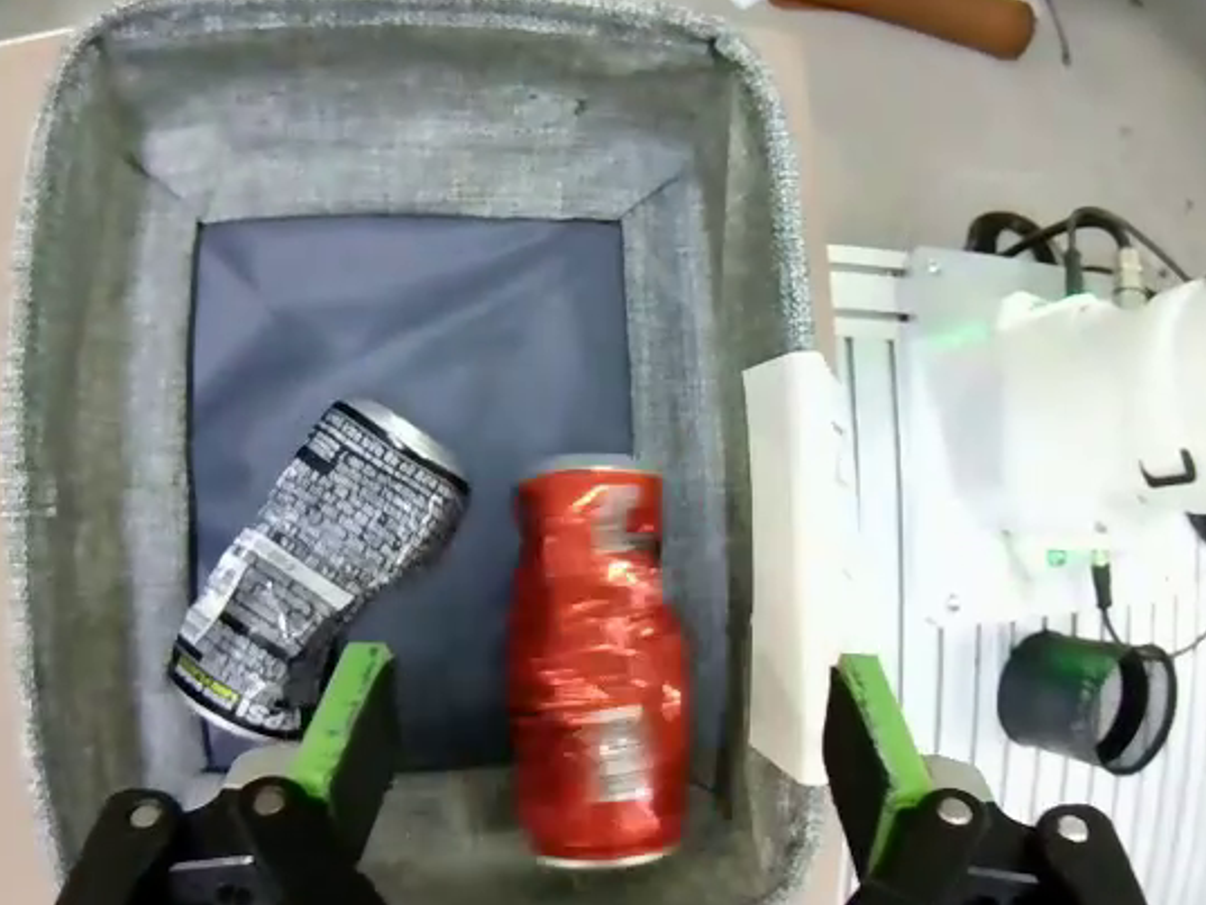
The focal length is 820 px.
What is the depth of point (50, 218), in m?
0.19
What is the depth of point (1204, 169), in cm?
144.3
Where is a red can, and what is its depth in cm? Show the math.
Location: (596, 645)
Edges: (585, 456), (607, 864)
Apparent span = sqrt((607 - 585)^2 + (864 - 456)^2) = 409 px
Physical span ≈ 12.6 cm
Depth = focal length * physical span / apparent span = 820 * 12.6 / 409 = 25.3 cm
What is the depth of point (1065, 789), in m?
0.47
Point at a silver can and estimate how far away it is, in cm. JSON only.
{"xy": [367, 504], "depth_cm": 24.9}
